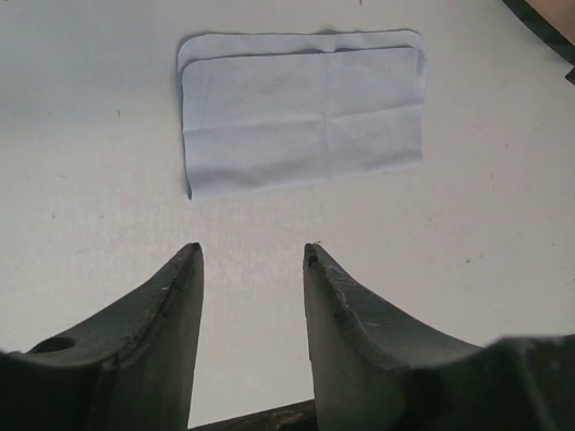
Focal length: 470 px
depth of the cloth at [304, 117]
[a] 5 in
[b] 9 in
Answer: [b]
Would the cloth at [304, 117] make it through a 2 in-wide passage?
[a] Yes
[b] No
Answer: [b]
